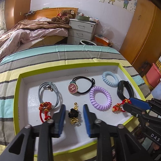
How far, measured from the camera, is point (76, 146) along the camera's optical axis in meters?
0.089

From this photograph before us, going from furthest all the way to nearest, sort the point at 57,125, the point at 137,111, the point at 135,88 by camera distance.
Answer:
1. the point at 135,88
2. the point at 137,111
3. the point at 57,125

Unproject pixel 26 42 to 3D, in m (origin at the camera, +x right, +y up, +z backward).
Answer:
(-0.488, 0.370, -0.524)

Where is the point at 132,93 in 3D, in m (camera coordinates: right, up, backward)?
(0.144, -0.034, -0.173)

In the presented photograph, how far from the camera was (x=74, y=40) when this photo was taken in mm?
1166

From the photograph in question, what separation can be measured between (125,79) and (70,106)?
18.4cm

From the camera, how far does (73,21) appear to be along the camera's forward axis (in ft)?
2.986

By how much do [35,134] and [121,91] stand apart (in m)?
0.187

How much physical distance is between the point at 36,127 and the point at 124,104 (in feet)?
0.515

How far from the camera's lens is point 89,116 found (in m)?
0.087

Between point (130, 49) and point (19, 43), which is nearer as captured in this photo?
point (19, 43)

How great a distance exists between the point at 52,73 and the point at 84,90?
0.080 meters

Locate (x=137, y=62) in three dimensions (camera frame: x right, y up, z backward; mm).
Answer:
(709, 243, -741)

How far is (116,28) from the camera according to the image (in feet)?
3.756

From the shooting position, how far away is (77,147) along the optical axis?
69mm

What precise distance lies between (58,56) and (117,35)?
156.3 cm

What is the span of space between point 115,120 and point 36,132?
0.475ft

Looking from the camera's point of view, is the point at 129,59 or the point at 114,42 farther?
the point at 114,42

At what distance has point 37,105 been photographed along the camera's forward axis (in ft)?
0.397

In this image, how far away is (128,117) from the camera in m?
0.138

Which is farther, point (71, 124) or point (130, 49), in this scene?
point (130, 49)

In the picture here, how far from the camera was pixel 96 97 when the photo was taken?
160 millimetres

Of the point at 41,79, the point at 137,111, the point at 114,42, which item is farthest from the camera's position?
the point at 114,42
